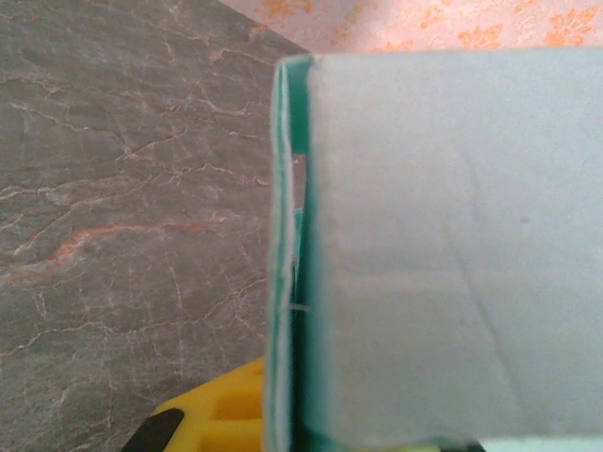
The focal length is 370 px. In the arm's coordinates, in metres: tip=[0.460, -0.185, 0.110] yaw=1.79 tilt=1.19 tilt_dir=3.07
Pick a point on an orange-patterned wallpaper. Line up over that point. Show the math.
Orange-patterned wallpaper: at (323, 25)
Going straight down, the gripper lands at: (174, 418)
Gap right in the picture ≈ 0.066 m
Gap up in the picture ≈ 0.358 m
Picture right, in the arm's axes = (cos(yaw), sin(yaw)) = (cos(1.79), sin(1.79)) = (-0.217, 0.976)
Picture up, in the arm's axes = (-sin(yaw), cos(yaw)) = (-0.976, -0.217)
Move = gap right · picture right + gap up · picture up = 0.066 · (-0.217, 0.976) + 0.358 · (-0.976, -0.217) = (-0.364, -0.013) m
Goal = tip + move = (0.460, -0.185) + (-0.364, -0.013) = (0.096, -0.198) m
Distance to move = √((-0.364)² + (-0.013)²) = 0.364 m
Lined up before moving (within 0.02 m)? 0.364 ≥ 0.02, so no
